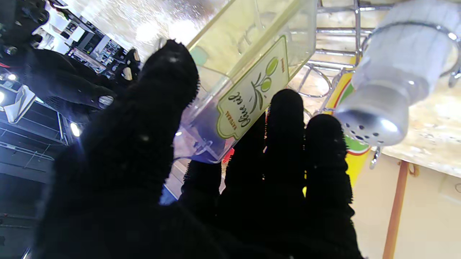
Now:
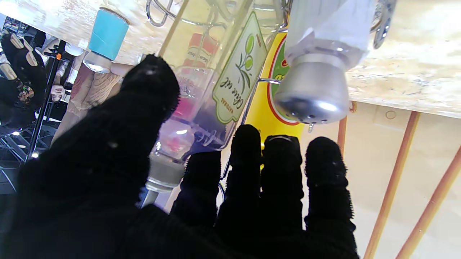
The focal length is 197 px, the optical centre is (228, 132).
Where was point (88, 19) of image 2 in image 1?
hidden
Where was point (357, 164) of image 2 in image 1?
[417, 237]
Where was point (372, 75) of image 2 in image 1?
[443, 136]
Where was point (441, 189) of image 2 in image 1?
out of view
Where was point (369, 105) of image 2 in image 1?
[435, 173]
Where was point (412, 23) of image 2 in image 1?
out of view
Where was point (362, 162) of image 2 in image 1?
[423, 235]
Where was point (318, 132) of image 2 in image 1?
[371, 190]
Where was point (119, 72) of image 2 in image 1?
hidden
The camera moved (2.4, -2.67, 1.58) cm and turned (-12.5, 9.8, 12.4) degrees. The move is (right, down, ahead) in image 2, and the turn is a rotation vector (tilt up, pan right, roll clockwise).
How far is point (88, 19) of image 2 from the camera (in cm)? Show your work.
Match in image 1: hidden, so can't triangulate
Estimated depth ≈ 35.6 cm
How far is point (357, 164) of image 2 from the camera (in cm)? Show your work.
Match in image 1: (417, 237)
Lens distortion: small
Corrected for the turn = (417, 237) rotated by (12.5, -9.8, -12.4) degrees = (362, 147)
Shift in y = 147 − 164 = -17 px
Pixels from centre = 147 − 132 = 15 px
Depth = (focal length × move down − pixels from centre × move ahead) / shift = (197 × (-2.67) − 15 × 1.58) / (-17) = (-525.99 − 23.7) / (-17) = -549.69 / (-17) = 32.3 cm
